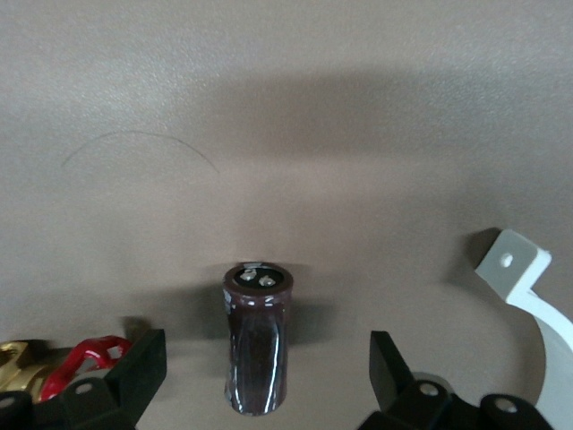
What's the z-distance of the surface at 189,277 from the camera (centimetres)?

16.2 centimetres

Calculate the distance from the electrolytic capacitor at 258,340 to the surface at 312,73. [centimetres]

11.0 centimetres

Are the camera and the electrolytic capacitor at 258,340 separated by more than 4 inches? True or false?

true

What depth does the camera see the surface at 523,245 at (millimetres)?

142 millimetres

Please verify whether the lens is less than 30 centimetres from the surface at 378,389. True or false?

true

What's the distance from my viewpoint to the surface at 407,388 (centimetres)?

10.6 centimetres

